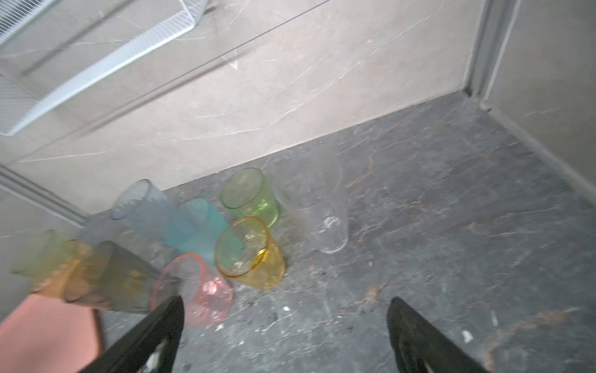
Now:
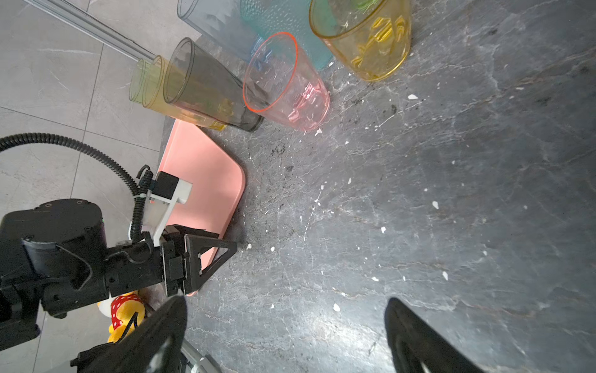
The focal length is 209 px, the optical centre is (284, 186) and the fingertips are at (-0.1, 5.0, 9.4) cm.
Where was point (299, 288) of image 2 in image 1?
out of view
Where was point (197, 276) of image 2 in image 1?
out of view
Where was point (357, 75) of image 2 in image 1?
[250, 285]
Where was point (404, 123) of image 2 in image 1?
[282, 331]
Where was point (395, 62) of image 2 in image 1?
[276, 278]
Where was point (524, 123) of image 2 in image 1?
[344, 344]
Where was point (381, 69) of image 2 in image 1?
[267, 281]
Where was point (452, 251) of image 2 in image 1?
out of view
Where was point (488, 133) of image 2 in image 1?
[328, 349]
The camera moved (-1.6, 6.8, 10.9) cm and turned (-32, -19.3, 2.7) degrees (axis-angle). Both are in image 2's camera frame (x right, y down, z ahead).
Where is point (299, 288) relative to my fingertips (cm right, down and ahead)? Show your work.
Same point in image 1: out of view, so can't triangulate
Depth by eye ≈ 26.5 cm
Right of the camera ≈ 1.9 cm
Down from the camera ≈ 12.1 cm
From the fingertips = (right, down, depth) − fingertips = (1.9, 12.1, 26.5) − (-0.1, 5.0, 9.4) = (2.0, 7.1, 17.1) cm
Would the fingertips close on that exact spot? no
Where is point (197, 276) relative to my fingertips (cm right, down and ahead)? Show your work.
Same point in image 1: out of view, so can't triangulate
Depth by eye ≈ 27.2 cm
Right of the camera ≈ -11.3 cm
Down from the camera ≈ 10.9 cm
From the fingertips = (right, down, depth) − fingertips = (-11.3, 10.9, 27.2) − (-0.1, 5.0, 9.4) = (-11.2, 5.9, 17.8) cm
Would the fingertips close on that exact spot? no
